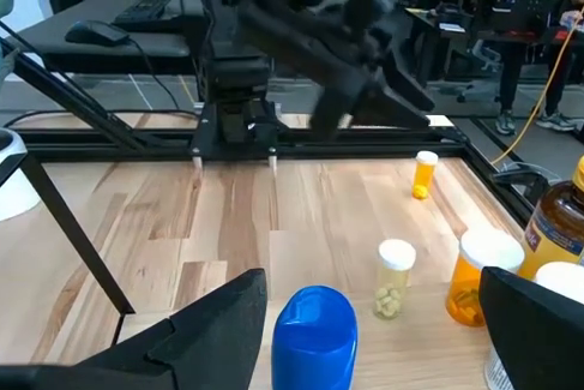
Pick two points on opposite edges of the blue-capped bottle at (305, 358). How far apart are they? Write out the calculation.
True size ≈ 3.8 cm
Edges: (271, 358), (355, 358)
Size in pixels = 355 - 271 = 84 px
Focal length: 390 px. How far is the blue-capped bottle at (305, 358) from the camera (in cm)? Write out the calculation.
Distance = focal length · true size / size in pixels = 390 · 3.8 / 84 = 17.6 cm
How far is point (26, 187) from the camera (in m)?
0.447
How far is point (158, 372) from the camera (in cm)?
5.5
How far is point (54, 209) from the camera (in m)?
0.231
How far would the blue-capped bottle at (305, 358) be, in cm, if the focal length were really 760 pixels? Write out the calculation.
Distance = focal length · true size / size in pixels = 760 · 3.8 / 84 = 34.4 cm
